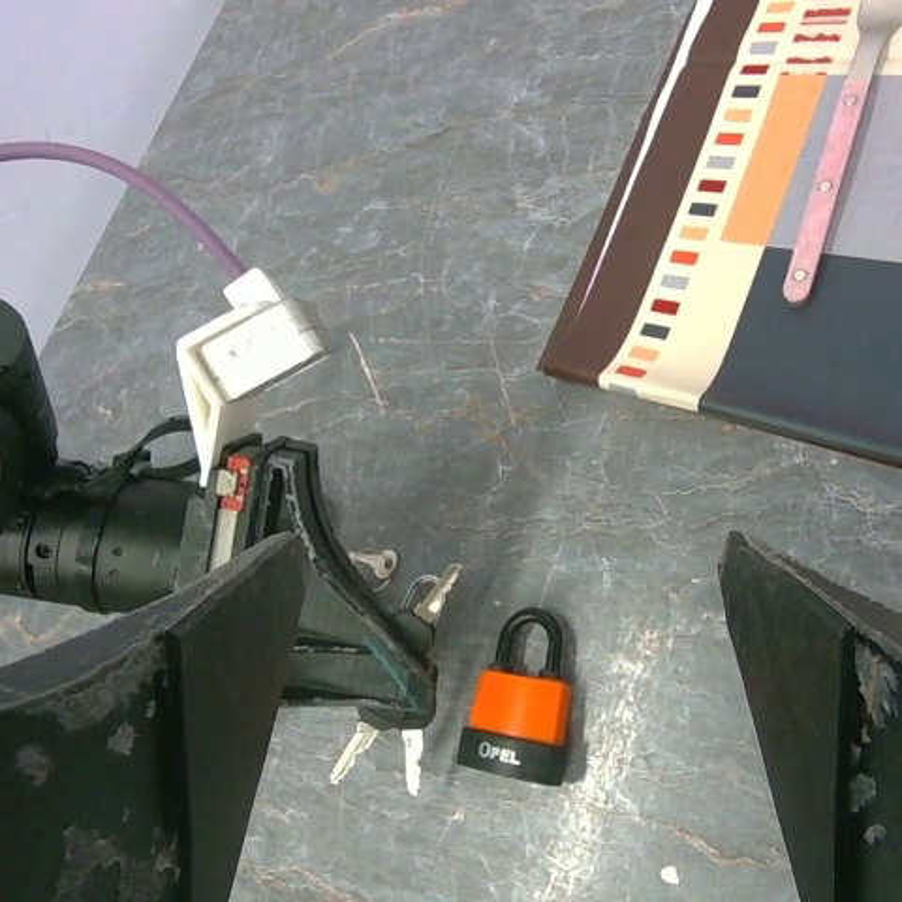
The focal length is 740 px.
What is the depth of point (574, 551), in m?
0.35
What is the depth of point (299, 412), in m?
0.46
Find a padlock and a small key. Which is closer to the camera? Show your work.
Padlock: at (515, 733), depth ≈ 30.8 cm
Small key: at (365, 733), depth ≈ 34.3 cm
Depths: 30.8 < 34.3
Closer: padlock
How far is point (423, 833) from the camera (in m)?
0.34
